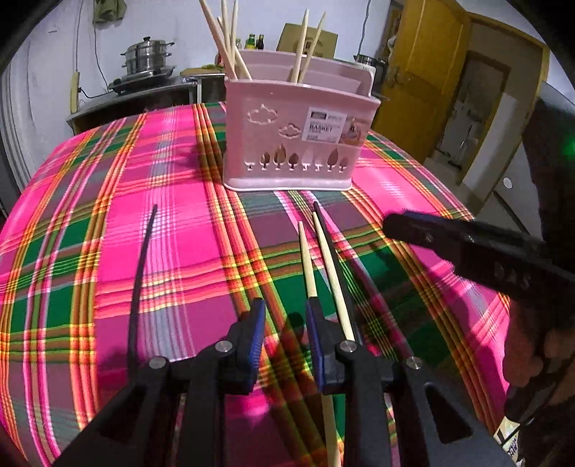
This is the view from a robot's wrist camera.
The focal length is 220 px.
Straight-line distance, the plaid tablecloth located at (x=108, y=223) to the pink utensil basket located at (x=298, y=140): eight inches.
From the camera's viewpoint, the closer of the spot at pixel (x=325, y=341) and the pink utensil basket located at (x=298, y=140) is the spot at pixel (x=325, y=341).
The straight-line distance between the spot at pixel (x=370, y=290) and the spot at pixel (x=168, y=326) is six inches.
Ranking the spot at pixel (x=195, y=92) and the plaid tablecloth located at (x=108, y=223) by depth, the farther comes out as the spot at pixel (x=195, y=92).
